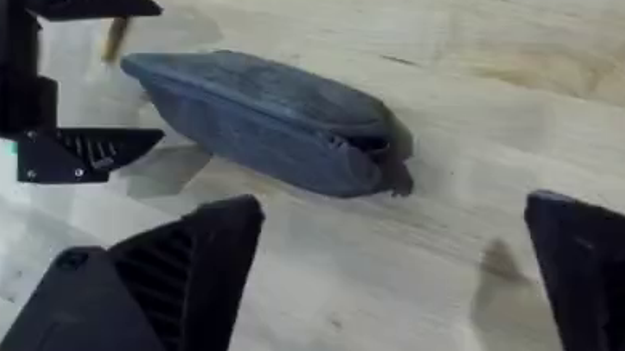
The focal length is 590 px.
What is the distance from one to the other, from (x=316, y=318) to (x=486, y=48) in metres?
0.24

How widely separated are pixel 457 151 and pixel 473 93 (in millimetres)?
45

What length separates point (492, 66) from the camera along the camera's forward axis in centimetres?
42.2

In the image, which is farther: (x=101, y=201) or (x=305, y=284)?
(x=101, y=201)

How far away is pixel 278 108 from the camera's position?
400mm

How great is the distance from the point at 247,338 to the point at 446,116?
0.24 meters

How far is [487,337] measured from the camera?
39.2 centimetres

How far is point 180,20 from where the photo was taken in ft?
1.91

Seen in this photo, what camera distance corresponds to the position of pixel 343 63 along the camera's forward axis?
1.593 ft

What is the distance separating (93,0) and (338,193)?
0.806 feet

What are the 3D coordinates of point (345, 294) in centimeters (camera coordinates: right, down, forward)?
(2.6, 9.1, 45.0)

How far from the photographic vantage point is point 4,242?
64.3cm

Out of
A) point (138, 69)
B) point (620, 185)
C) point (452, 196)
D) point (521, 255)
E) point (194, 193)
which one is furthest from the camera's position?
point (194, 193)

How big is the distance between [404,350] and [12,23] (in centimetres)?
38.1

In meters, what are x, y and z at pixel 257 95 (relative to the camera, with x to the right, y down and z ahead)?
(-0.037, -0.055, 0.409)

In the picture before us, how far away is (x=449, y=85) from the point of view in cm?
43.7

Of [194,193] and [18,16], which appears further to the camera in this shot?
[194,193]

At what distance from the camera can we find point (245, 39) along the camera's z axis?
539 millimetres

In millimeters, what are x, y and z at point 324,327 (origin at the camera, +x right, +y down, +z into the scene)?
(10, 117, 453)

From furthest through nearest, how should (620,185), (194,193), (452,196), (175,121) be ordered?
(194,193) → (175,121) → (452,196) → (620,185)

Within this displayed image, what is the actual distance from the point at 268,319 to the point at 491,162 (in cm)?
21.6

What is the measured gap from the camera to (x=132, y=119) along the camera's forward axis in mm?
588
